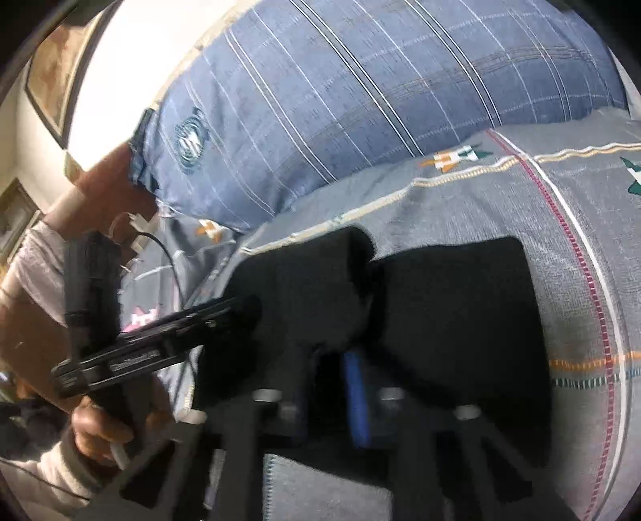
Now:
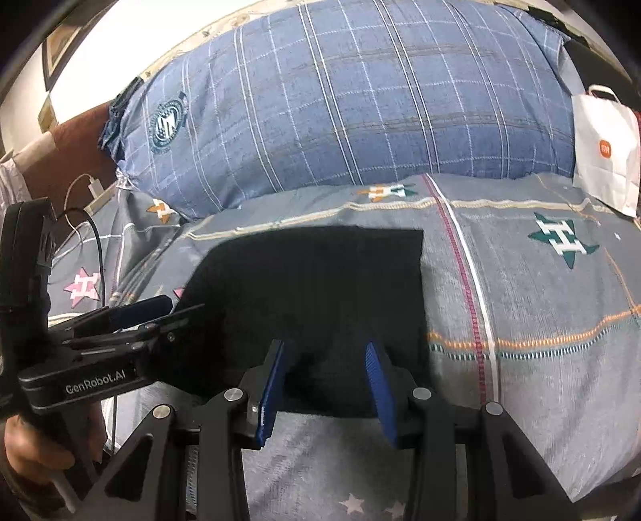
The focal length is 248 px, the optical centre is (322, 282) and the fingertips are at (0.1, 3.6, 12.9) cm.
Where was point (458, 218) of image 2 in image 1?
[552, 178]
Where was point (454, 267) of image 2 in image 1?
[567, 247]
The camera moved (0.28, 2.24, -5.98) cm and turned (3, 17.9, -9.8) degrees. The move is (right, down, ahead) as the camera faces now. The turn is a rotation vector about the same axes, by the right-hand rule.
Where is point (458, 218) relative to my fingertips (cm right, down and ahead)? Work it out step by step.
In image 1: (552, 178)
Lens distortion: too large to triangulate
Depth by eye ≈ 25.2 cm
Right of the camera ≈ 16.0 cm
Down from the camera ≈ -7.5 cm
From the fingertips = (right, down, depth) - fingertips = (16.0, -7.5, 25.2) - (0.1, 3.6, 12.9) = (15.9, -11.1, 12.3) cm
Between the fingers? no
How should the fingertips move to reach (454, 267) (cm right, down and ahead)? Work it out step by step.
In image 1: (567, 247)
Lens distortion: too large to triangulate
Depth by eye ≈ 20.6 cm
Right of the camera ≈ 12.2 cm
Down from the camera ≈ -1.4 cm
From the fingertips = (right, down, depth) - fingertips = (12.2, -1.4, 20.6) - (0.1, 3.6, 12.9) = (12.1, -5.0, 7.7) cm
Between the fingers? no
